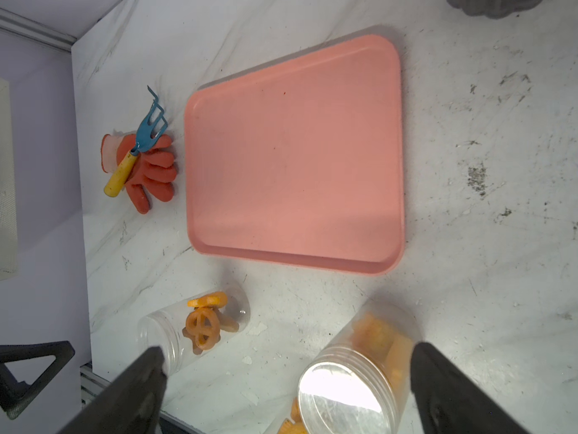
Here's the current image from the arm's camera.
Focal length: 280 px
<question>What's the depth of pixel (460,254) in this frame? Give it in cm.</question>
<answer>roughly 25.4 cm</answer>
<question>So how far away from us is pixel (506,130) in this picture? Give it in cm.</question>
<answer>roughly 22.9 cm</answer>
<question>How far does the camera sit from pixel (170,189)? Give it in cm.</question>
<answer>roughly 45.4 cm</answer>
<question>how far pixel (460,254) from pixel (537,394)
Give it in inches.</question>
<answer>roughly 4.4 in</answer>
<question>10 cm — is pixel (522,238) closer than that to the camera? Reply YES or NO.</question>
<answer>NO</answer>
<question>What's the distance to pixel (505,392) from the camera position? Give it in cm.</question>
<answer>roughly 24.6 cm</answer>
